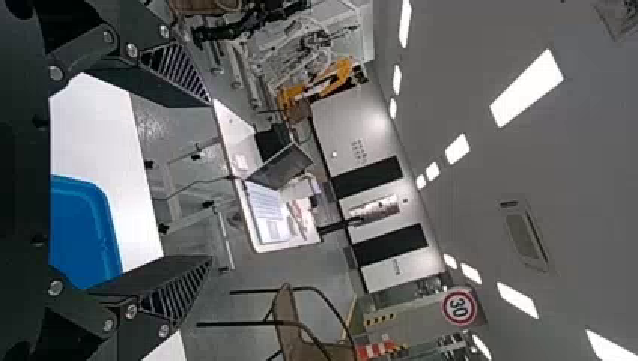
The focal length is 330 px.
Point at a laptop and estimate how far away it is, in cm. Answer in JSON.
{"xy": [286, 164], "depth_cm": 131.5}
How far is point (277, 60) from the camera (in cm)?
539.1
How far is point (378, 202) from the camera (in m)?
9.02
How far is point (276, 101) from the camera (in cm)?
596.6
